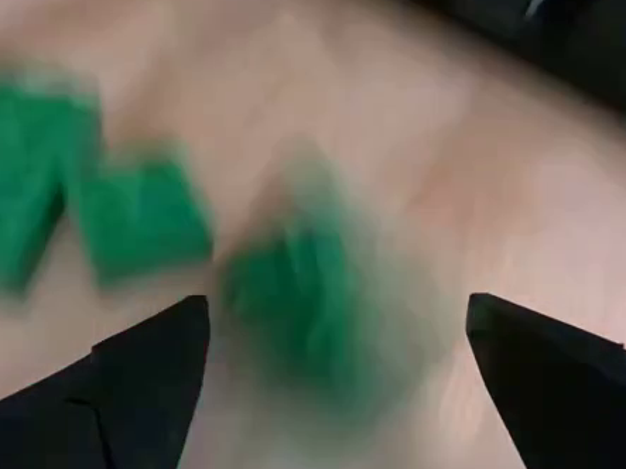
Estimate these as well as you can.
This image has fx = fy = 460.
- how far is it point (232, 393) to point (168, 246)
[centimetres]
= 4.2
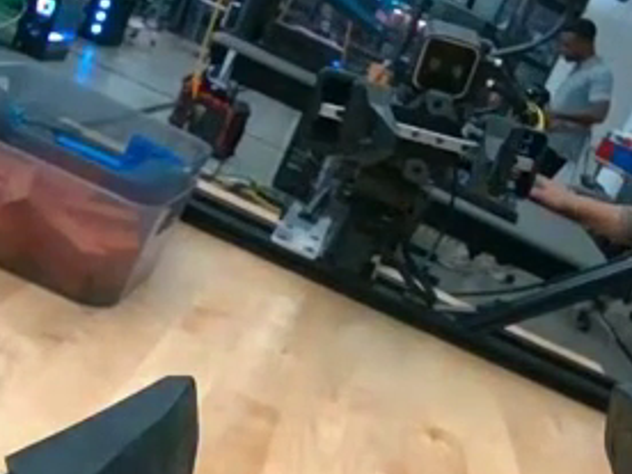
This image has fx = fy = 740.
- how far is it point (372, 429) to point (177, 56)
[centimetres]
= 482.4
